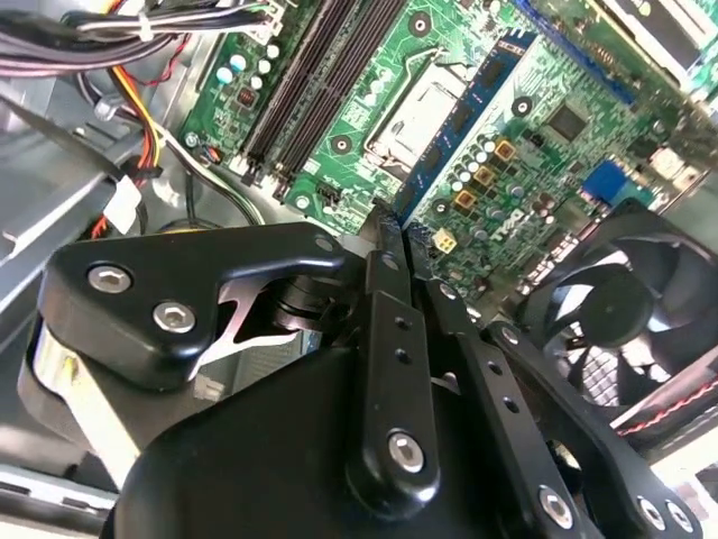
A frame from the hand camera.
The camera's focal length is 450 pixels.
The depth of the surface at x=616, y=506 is 7.9 centimetres.
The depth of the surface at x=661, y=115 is 22.8 centimetres.
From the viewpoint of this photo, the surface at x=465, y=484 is 7.1 centimetres away.
